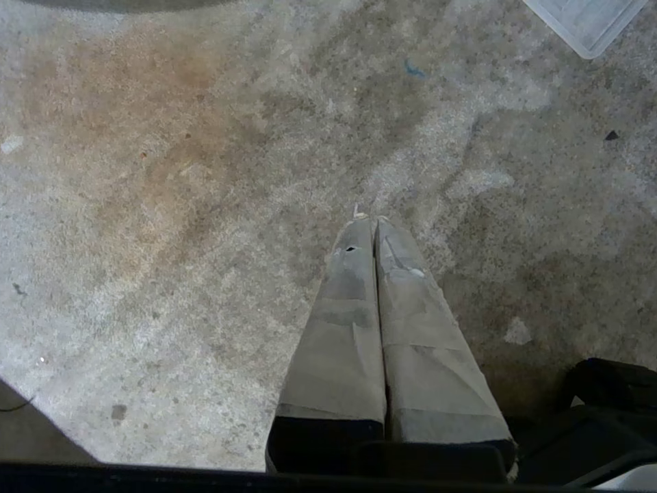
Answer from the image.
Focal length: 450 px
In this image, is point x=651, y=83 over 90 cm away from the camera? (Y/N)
N.
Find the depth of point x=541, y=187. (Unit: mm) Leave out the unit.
514
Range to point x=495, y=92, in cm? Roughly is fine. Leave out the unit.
50
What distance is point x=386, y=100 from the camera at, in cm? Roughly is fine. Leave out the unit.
50
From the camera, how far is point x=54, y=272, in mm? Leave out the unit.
528
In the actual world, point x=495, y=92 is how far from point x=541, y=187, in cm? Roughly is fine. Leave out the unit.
12
